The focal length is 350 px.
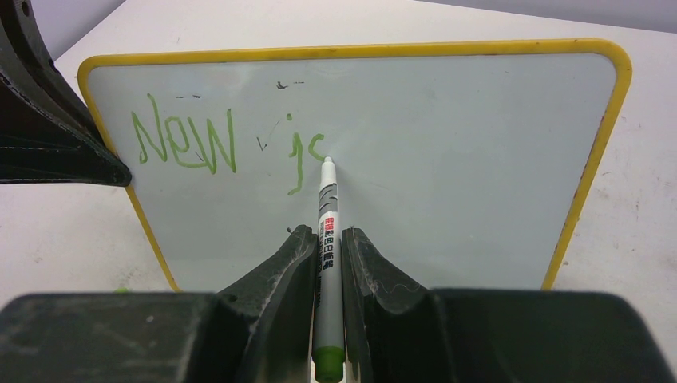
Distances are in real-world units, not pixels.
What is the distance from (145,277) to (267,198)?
203mm

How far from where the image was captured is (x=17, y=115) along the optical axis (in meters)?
0.193

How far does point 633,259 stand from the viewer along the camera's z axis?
0.298 metres

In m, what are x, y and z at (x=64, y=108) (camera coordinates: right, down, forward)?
(-0.174, -0.053, 0.219)

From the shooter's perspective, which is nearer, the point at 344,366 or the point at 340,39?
the point at 344,366

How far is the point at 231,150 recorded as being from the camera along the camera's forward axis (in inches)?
8.83

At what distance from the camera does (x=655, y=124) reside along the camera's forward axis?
36.9 cm

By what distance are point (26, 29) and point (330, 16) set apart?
17.24 inches

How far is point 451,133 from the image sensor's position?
0.625ft

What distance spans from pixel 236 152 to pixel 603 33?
20.38 inches

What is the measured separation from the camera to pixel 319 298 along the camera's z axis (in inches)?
4.29

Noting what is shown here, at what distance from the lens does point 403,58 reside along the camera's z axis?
0.175m

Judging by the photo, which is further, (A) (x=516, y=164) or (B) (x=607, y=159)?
(B) (x=607, y=159)

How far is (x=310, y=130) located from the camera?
0.207 metres

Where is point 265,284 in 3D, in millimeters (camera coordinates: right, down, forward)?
(-16, 22, 81)

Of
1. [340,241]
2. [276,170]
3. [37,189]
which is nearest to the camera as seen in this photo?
[340,241]

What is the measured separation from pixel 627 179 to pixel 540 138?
240mm
